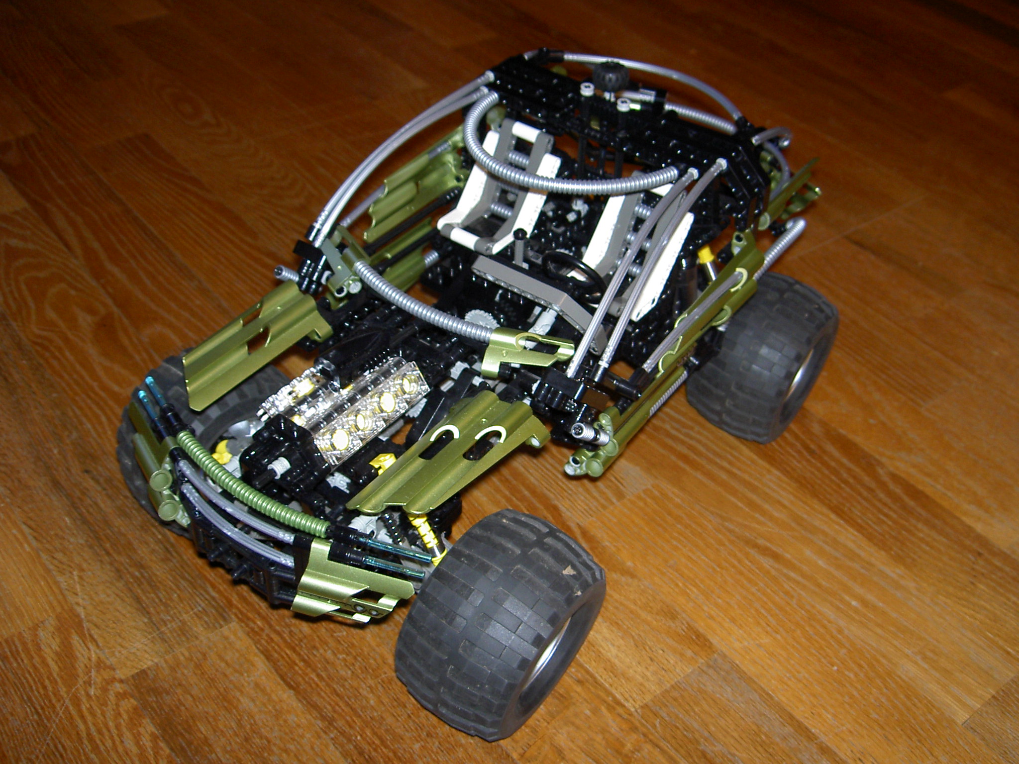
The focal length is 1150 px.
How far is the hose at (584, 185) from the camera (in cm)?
54.1
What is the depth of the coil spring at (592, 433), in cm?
54.1
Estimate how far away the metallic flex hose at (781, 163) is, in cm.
64.1
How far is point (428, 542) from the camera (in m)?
0.484
